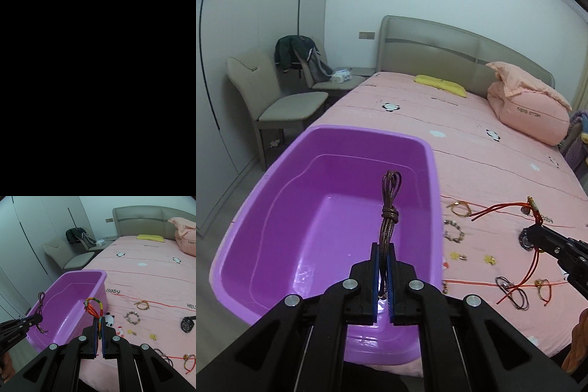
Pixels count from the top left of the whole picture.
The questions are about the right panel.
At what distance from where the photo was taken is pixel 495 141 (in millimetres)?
852

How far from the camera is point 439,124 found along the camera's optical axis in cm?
85.4

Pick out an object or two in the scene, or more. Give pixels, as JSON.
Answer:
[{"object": "brown cord necklace", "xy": [389, 207]}]

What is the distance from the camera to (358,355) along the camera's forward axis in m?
0.113

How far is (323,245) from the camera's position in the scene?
0.367 meters

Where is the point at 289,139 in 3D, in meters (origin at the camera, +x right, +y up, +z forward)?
(-0.869, 0.494, 1.357)

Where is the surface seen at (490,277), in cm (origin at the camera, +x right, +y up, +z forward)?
(23.5, -19.0, 36.2)

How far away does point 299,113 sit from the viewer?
0.854 metres

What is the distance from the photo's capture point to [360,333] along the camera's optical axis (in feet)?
0.837

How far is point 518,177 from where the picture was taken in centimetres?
66.7

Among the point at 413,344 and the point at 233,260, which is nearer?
the point at 413,344

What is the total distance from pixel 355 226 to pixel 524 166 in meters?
0.850

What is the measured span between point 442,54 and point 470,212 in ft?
5.212

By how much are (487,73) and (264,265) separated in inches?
79.85

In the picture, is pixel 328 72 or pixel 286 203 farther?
pixel 328 72

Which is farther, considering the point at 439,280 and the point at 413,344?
the point at 439,280

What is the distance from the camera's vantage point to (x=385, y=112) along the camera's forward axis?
851 mm

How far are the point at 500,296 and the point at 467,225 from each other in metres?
0.208
